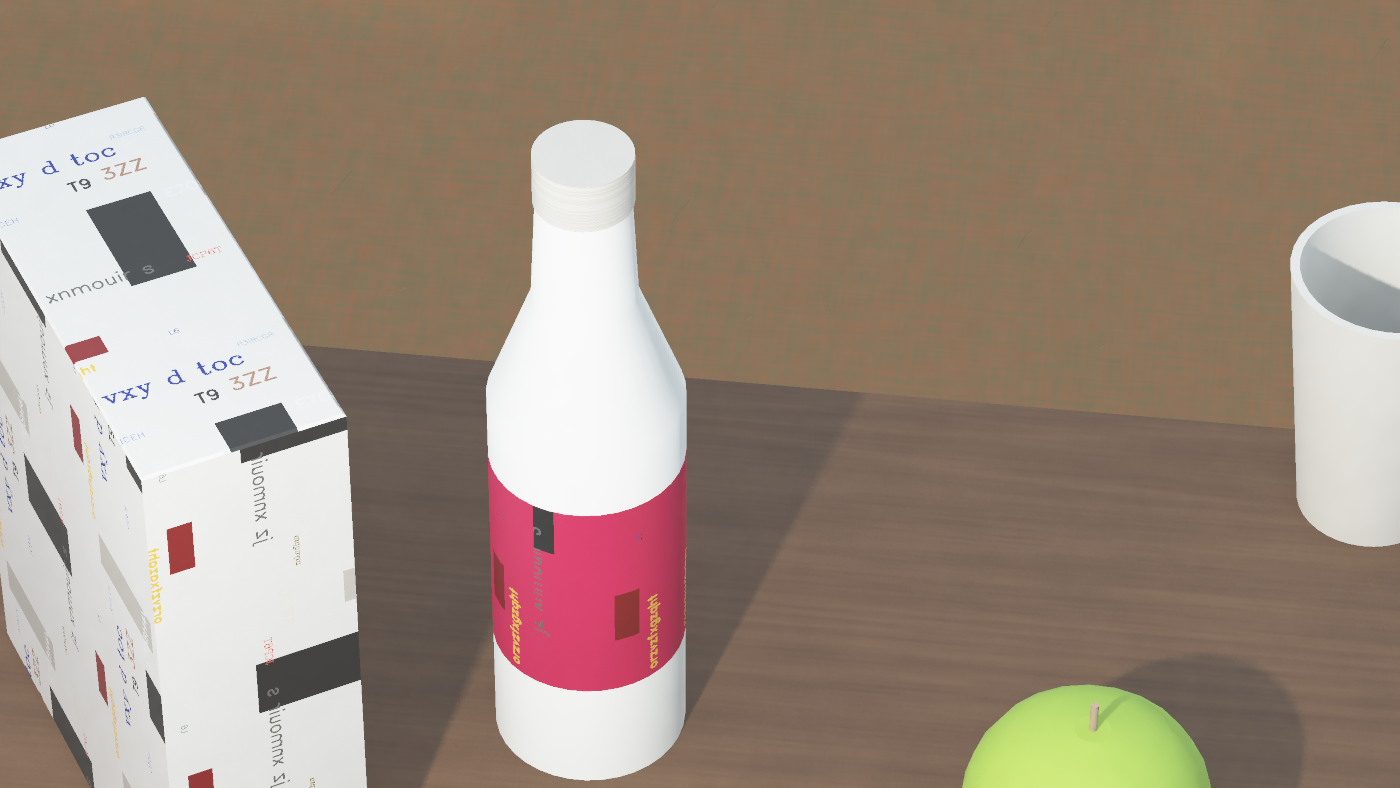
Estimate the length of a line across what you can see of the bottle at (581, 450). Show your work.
Physical size ≈ 5.9 cm
Edges: (488, 450), (686, 450)
Apparent size = 686 − 488 = 198 px
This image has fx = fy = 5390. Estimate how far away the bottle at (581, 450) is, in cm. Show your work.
Depth = focal length × physical size ÷ apparent size = 5390 × 5.9 ÷ 198 = 160.6 cm
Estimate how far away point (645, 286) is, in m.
3.053
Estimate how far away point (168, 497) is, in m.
1.499
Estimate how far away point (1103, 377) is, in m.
2.999
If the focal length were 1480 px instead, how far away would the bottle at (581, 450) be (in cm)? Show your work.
Depth = focal length × physical size ÷ apparent size = 1480 × 5.9 ÷ 198 = 44.1 cm
